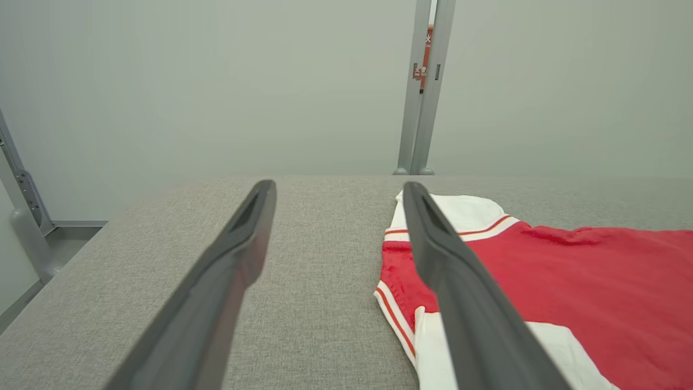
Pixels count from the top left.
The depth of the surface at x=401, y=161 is 82 cm.
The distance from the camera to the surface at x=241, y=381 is 22 cm.
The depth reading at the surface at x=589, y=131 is 82 cm.
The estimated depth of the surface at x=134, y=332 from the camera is 25 cm.
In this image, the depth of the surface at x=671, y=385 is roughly 23 cm.
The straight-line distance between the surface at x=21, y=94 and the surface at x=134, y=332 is 80 cm.
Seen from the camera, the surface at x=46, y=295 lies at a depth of 29 cm.
